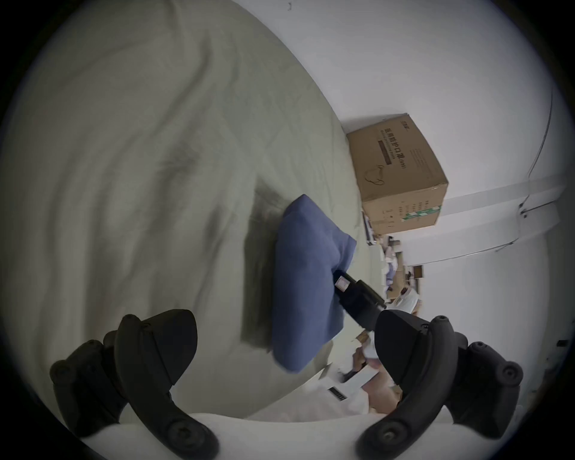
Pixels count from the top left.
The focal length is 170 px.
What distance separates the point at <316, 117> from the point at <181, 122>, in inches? about 19.1 inches
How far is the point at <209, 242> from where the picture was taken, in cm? about 12.8 centimetres
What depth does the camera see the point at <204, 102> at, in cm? about 13.7 centimetres
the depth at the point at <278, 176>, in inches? about 9.0 inches
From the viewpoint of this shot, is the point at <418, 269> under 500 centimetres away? yes
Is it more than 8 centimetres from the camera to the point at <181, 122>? yes
